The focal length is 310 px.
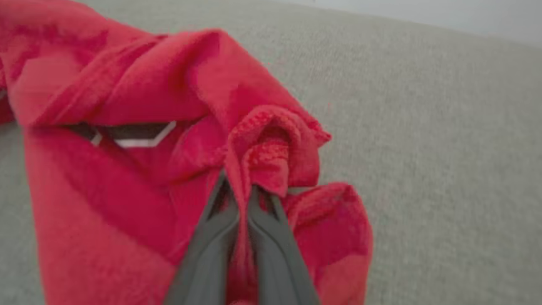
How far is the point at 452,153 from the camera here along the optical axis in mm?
167

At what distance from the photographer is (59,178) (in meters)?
0.109

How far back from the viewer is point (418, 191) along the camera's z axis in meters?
0.150

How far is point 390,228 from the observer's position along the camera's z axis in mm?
138

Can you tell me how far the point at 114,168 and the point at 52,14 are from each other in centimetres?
9.1

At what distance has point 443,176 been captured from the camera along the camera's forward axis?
0.156 meters

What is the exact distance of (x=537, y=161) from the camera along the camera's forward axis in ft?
0.555

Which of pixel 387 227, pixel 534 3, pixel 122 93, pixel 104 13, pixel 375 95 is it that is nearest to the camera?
pixel 122 93

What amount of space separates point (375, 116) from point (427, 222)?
0.217 feet

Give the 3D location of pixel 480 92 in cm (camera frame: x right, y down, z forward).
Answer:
(13.7, -4.0, 20.8)

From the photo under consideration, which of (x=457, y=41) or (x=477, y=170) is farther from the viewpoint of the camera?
(x=457, y=41)

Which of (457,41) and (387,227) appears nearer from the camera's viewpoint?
(387,227)

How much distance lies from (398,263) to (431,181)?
4.7 centimetres

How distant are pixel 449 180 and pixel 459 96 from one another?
2.98 inches

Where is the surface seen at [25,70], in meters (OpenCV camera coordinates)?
(-0.111, -0.037, 0.127)

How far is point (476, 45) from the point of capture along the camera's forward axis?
264 mm

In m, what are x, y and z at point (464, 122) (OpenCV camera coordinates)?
(0.110, -0.018, 0.184)

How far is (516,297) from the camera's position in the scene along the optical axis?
0.123 meters

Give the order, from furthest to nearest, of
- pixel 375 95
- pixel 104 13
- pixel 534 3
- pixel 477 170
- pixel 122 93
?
pixel 534 3, pixel 104 13, pixel 375 95, pixel 477 170, pixel 122 93

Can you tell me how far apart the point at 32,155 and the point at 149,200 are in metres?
0.049

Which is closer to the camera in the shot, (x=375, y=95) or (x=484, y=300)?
(x=484, y=300)

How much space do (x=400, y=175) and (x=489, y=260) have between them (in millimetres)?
47

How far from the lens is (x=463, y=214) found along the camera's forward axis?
0.144 metres
